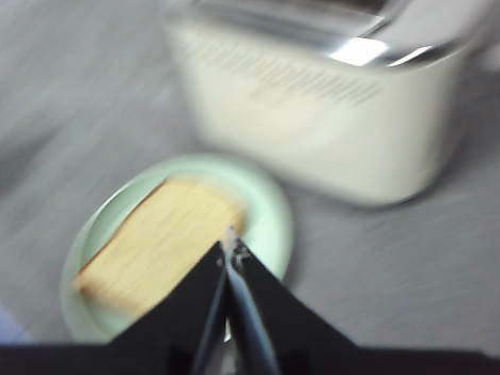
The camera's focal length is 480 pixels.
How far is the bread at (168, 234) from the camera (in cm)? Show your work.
Actual size ~ 15.7 cm
Edge pixels: (91, 299), (222, 190)
Size in the image = sqrt((222 - 91)**2 + (299 - 190)**2) = 170 px
Distance from the camera = focal length * actual size / size in the image = 480 * 15.7 / 170 = 44.3 cm
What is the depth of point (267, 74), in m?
0.371
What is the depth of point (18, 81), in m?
0.690
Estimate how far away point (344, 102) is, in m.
0.352
